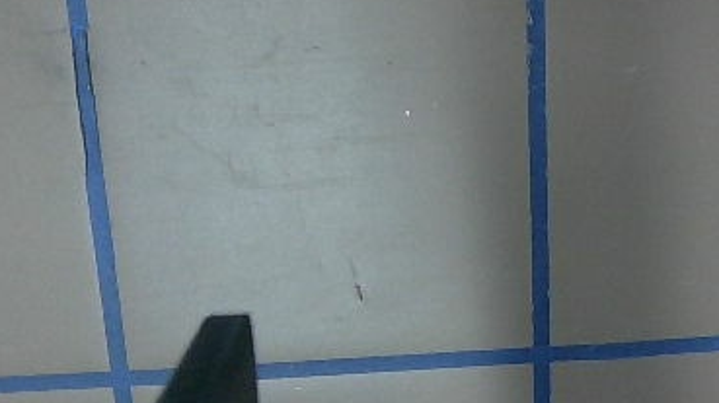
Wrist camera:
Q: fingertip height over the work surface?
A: about 336 mm
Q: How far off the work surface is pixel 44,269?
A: about 0 mm
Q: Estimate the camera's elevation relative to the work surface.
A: about 483 mm
